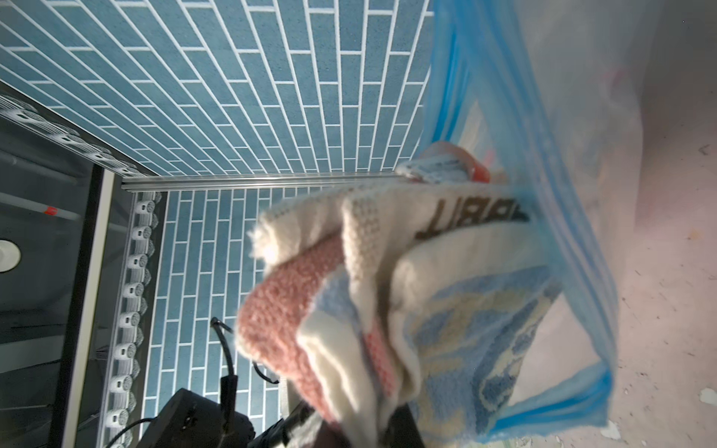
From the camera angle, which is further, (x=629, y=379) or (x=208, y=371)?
(x=208, y=371)

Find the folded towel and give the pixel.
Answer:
(349,290)

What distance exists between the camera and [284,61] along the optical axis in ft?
1.38

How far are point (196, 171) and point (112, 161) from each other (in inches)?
7.48

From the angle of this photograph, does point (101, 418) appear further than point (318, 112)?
Yes

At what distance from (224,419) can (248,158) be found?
0.66 meters

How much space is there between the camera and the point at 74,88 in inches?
17.83

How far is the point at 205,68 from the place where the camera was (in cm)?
42.7

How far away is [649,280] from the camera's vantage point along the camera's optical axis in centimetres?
21.0

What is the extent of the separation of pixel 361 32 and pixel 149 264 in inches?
32.72

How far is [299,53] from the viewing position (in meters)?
0.41

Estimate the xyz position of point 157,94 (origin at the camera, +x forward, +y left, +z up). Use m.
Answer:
(0.474, 0.386, 0.242)

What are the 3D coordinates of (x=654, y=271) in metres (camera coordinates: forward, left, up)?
(0.206, -0.241, -0.030)

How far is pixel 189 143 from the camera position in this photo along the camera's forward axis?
0.63 metres

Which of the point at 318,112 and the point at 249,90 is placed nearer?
the point at 249,90

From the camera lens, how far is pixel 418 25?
376 mm

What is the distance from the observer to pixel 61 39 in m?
0.37

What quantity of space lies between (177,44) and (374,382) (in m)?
0.52
